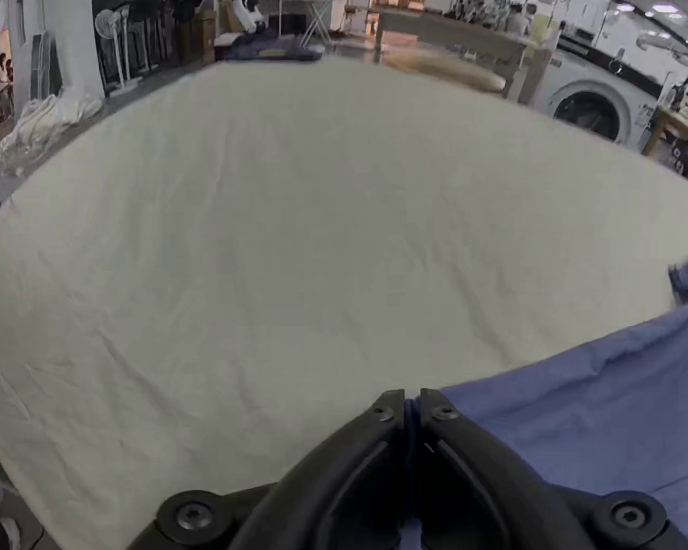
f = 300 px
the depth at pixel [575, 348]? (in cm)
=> 22.2 cm.
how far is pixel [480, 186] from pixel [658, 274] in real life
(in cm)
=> Estimated: 32.2 cm.
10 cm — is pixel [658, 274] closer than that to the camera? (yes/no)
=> no
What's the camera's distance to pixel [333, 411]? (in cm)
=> That's 21.0 cm.
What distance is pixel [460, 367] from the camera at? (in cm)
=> The camera is 22.9 cm from pixel [460, 367].
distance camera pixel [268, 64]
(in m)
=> 0.702 m or so.
